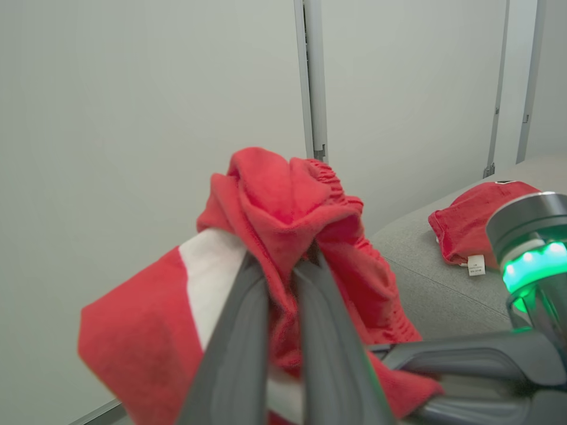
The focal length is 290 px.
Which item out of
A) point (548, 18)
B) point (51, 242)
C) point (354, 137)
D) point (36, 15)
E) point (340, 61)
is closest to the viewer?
point (36, 15)

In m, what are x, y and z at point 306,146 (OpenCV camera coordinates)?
(0.061, -0.175, 0.754)

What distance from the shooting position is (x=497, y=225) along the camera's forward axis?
5.30 inches

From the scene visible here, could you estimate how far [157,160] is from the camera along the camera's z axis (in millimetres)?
559

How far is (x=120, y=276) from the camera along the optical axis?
0.577 m

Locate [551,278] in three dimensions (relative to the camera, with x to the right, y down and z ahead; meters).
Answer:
(0.101, 0.025, 0.103)

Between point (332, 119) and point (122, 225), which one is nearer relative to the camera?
point (122, 225)

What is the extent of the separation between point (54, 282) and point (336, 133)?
0.716 metres

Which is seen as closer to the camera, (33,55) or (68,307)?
(33,55)

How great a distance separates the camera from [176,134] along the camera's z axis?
0.567 metres

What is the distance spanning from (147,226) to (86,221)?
104mm

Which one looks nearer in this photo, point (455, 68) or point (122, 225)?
point (122, 225)

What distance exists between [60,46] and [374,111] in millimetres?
755

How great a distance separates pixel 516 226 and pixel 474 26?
4.295 ft

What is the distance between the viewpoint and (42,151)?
1.499 ft

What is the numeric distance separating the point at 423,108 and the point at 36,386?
4.167 ft

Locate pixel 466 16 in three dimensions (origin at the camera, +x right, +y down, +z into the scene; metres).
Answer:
(0.666, -0.716, 0.985)

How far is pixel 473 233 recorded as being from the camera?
444 mm

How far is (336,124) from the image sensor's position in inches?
31.16

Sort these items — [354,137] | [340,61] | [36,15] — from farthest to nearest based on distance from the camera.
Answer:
[354,137]
[340,61]
[36,15]

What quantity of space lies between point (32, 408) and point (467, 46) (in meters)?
1.633

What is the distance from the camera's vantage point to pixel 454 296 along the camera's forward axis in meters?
0.437

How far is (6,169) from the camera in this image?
0.438 metres
